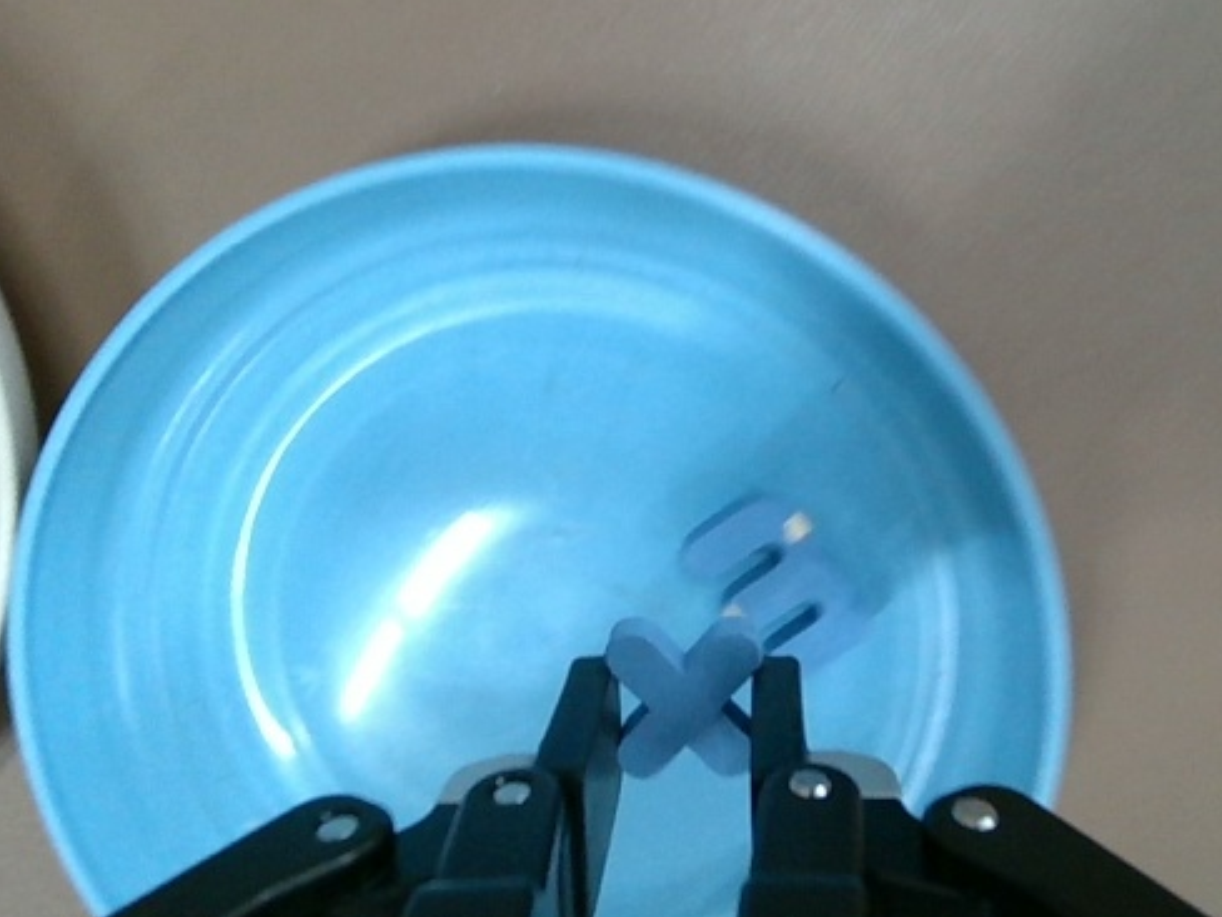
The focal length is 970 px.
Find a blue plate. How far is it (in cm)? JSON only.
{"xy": [409, 439], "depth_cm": 19.7}
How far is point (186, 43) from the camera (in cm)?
19.3
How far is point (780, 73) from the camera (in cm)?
18.9
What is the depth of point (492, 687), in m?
0.204
